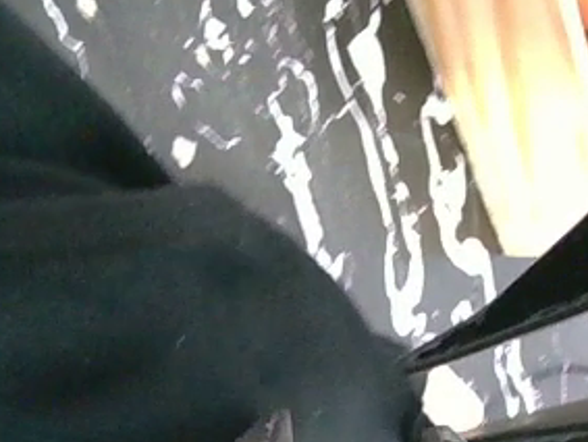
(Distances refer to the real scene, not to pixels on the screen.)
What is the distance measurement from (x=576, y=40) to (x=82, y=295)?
0.174 metres

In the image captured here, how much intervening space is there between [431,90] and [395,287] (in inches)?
2.69

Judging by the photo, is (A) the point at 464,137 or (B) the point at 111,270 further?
(A) the point at 464,137

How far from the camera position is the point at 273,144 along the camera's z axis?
21.3 centimetres

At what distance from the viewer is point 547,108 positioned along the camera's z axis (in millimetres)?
262

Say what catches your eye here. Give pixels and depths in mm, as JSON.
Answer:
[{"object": "black fabric", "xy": [15, 291], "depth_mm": 130}]

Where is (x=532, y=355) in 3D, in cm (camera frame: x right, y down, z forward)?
(10.2, 5.7, 33.4)

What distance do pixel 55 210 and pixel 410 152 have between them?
5.90 inches

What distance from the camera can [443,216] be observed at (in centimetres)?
27.9

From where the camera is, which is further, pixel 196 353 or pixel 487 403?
pixel 487 403

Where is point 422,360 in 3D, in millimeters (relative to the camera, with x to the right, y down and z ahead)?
(32, 34, 196)

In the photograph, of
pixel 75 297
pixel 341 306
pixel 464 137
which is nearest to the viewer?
pixel 75 297

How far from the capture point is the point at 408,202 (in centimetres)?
26.1

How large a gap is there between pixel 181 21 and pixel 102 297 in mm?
78

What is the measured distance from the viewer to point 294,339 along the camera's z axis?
166mm

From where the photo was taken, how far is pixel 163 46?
0.187 meters

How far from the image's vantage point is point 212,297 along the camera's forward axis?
152 mm

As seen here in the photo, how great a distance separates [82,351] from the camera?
0.137 m
